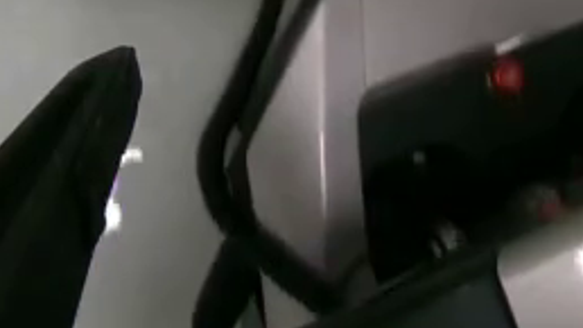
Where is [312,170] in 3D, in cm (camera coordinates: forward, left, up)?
(56.5, -1.8, -0.5)

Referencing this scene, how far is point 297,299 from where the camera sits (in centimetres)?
56.4

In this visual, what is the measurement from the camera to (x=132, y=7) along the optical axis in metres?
0.739

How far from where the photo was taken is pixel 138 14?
2.434ft

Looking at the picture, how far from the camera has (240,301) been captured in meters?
0.619

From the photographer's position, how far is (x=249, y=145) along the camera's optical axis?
595mm

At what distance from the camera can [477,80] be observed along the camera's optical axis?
586 mm

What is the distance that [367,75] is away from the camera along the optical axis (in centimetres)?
56.3

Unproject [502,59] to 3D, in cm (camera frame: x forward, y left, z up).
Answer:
(58.8, -17.4, 8.5)

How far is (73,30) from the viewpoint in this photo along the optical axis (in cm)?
73.1

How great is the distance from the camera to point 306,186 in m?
0.569

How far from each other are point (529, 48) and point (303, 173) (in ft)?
0.708

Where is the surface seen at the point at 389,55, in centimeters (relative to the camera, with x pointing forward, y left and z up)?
(56.6, -7.7, 8.4)
